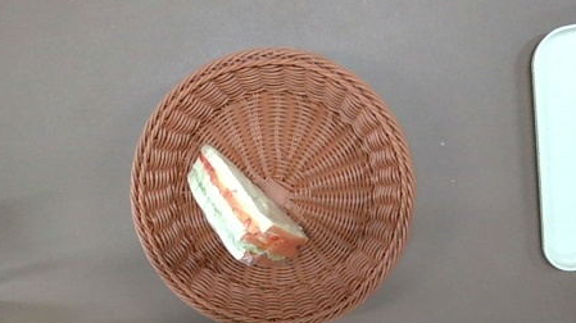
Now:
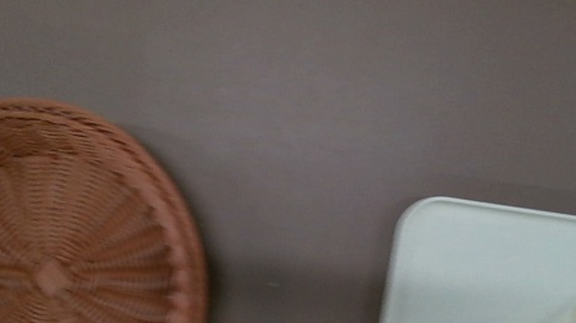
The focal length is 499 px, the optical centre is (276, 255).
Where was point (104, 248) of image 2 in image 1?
[308, 157]
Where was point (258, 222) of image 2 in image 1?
[419, 98]
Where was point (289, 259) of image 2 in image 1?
[450, 119]
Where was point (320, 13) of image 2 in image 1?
out of view
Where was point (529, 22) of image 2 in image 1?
out of view
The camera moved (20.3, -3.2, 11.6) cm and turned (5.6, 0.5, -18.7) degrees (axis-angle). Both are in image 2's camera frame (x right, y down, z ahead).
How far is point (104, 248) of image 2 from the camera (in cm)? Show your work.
In image 1: (308, 157)
Lens distortion: small
Without the rotation = (308, 157) rotated by (-5.6, -0.5, 18.7) degrees = (325, 220)
Shift in x = 325 - 104 = 221 px
Pixels from centre = 325 - 276 = 49 px
Depth = (focal length · move right - pixels from centre · move ahead) / shift = (499 · 20.3 - 49 · 11.6) / 221 = (10129.7 - 568.4) / 221 = 9561.3 / 221 = 43.3 cm
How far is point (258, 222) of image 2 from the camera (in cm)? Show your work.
In image 1: (419, 98)
Lens distortion: small
Without the rotation = (419, 98) rotated by (-5.6, -0.5, 18.7) degrees = (445, 201)
Shift in x = 445 - 258 = 187 px
Pixels from centre = 445 - 276 = 169 px
Depth = (focal length · move right - pixels from centre · move ahead) / shift = (499 · 20.3 - 169 · 11.6) / 187 = (10129.7 - 1960.4) / 187 = 8169.3 / 187 = 43.7 cm
